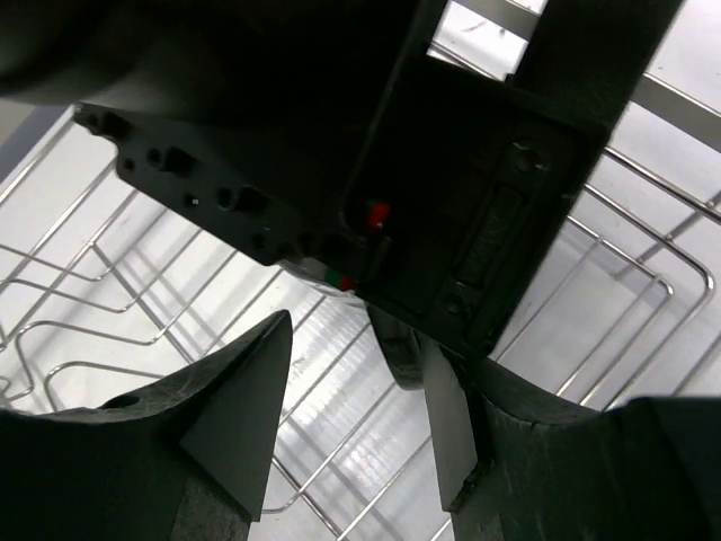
TCP to the rack at (136,282) along tool axis ... 0.102 metres
L/R of the rack at (136,282) w.r.t. gripper ... Left
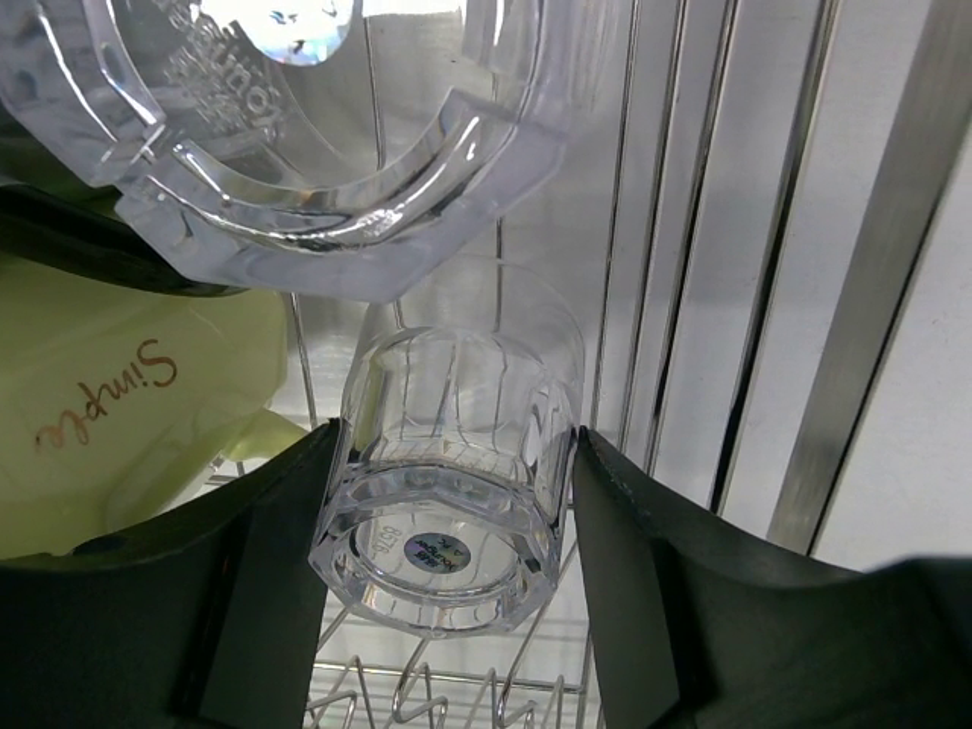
L/R of the pale green cup at (122,395) w.r.t. gripper ... Left
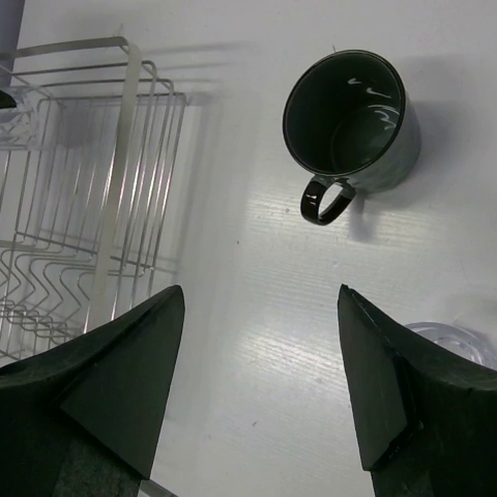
L/R of the black mug at (354,119) w.r.t. gripper ... Right
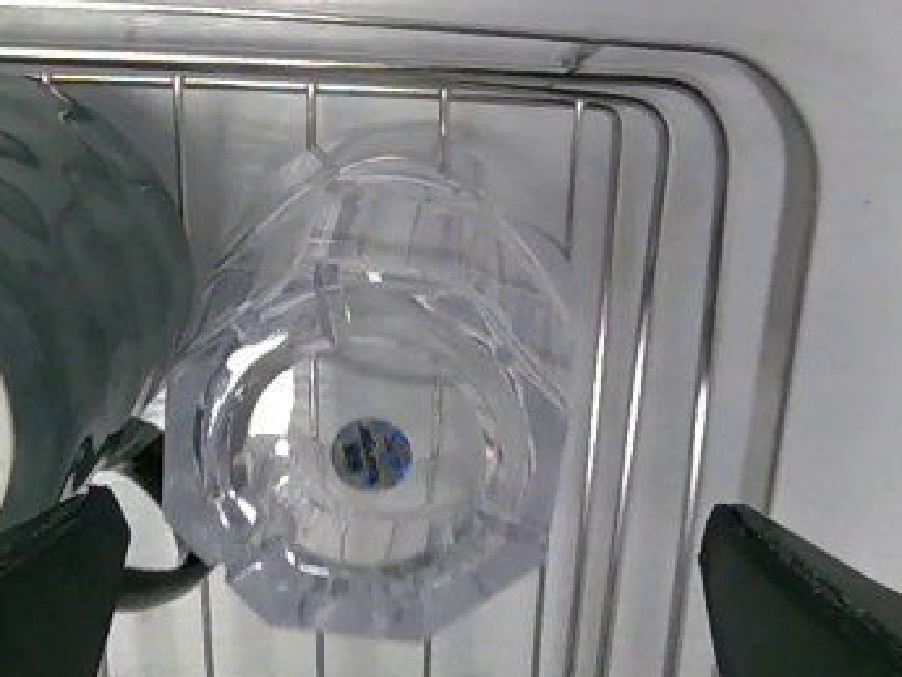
L/R of the dish rack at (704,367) w.r.t. gripper ... Right
